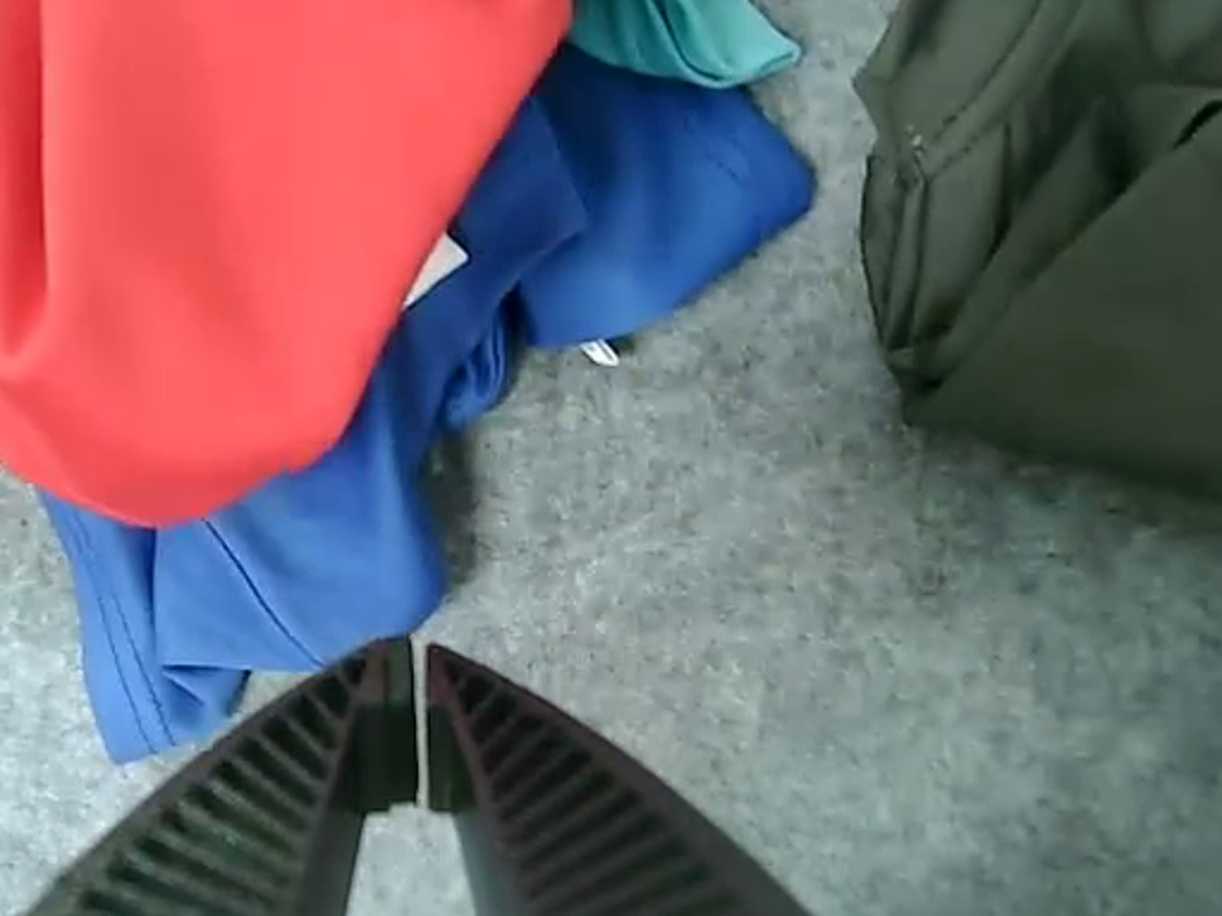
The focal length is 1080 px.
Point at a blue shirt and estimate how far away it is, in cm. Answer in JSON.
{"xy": [434, 362], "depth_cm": 24.8}
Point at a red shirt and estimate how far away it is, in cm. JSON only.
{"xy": [123, 173], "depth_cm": 14.7}
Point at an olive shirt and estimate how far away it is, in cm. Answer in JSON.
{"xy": [1079, 173], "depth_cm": 22.3}
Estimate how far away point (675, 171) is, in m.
0.242
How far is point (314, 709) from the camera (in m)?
0.117
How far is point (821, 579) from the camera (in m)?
0.246
